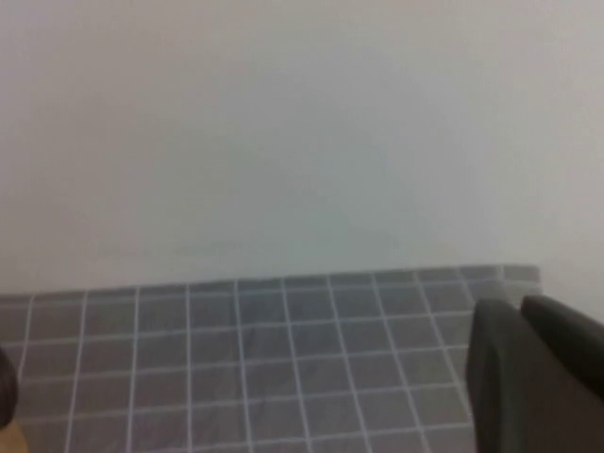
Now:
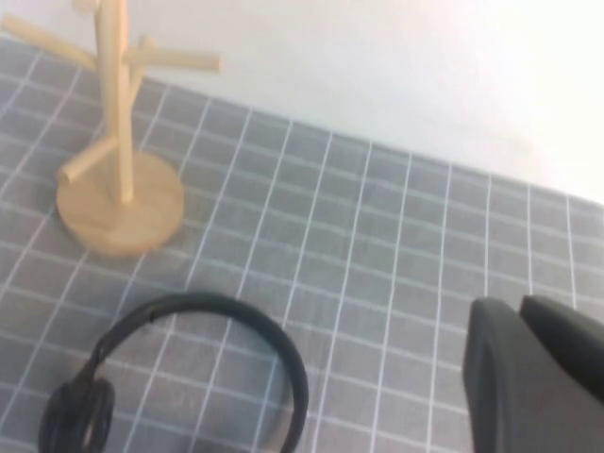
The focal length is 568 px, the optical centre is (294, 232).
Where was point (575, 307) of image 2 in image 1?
hidden
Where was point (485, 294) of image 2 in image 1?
[416, 414]
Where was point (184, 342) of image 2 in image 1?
out of view
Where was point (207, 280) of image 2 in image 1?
out of view
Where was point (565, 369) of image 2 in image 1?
on the gripper
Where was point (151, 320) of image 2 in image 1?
out of view
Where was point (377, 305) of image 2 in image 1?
out of view
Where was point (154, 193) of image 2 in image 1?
out of view
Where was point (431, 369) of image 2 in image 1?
out of view
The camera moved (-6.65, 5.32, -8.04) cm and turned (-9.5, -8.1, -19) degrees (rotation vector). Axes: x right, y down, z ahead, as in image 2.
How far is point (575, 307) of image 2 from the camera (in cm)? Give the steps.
In image 1: hidden, so can't triangulate
Depth ≈ 60.0 cm
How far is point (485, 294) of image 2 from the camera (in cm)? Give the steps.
In image 1: (416, 414)
Lens distortion: small
With the camera's turn undone = (416, 414) rotated by (9.5, 8.1, 19) degrees = (443, 362)
Shift in y = 362 − 294 = 68 px
Pixels from centre = 362 − 232 = 130 px
Depth = (focal length × move down − pixels from centre × move ahead) / shift = (568 × 5.32 − 130 × (-8.04)) / 68 = (3021.76 − (-1045.2)) / 68 = 4066.96 / 68 = 59.8 cm
